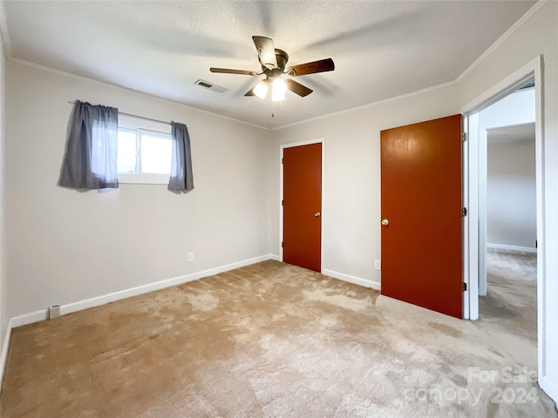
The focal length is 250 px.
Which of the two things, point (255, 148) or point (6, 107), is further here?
point (255, 148)

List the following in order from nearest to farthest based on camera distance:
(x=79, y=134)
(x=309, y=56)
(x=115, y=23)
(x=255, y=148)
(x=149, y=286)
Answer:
1. (x=115, y=23)
2. (x=309, y=56)
3. (x=79, y=134)
4. (x=149, y=286)
5. (x=255, y=148)

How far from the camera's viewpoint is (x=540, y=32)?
60.6 inches

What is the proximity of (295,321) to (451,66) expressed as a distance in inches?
112

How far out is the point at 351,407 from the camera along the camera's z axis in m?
1.42

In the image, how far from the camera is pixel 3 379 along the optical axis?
162cm

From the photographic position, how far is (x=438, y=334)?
217 centimetres

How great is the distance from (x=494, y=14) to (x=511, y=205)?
565cm

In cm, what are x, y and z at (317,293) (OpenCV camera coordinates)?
(49, 107, 308)

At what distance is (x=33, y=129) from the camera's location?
2332mm

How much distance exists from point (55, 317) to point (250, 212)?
2.78 metres

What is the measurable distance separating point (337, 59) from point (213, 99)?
1.68 metres

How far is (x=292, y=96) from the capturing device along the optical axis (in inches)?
119

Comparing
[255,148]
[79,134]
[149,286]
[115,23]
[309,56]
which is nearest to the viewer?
[115,23]

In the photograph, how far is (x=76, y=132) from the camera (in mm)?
2510

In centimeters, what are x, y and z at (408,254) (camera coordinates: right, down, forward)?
(149, 53, 283)

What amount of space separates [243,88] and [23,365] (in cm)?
305

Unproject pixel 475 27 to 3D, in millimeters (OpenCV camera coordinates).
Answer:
(1408, -1302, 1758)

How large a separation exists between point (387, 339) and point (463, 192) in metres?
1.59

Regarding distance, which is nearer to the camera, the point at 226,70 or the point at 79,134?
the point at 226,70

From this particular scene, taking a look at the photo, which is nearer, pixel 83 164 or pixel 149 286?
pixel 83 164

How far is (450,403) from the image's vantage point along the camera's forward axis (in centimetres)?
145

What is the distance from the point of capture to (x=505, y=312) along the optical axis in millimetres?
2592
